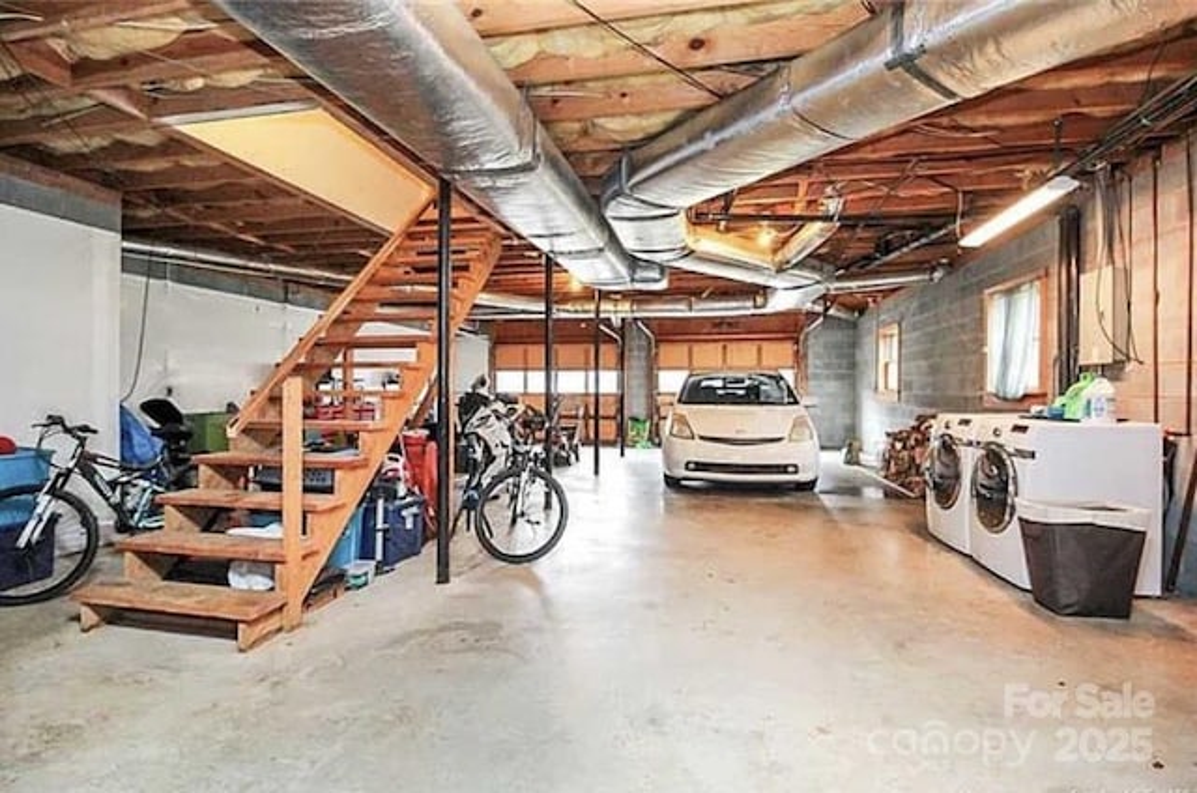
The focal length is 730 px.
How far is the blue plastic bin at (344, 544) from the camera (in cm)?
387.1
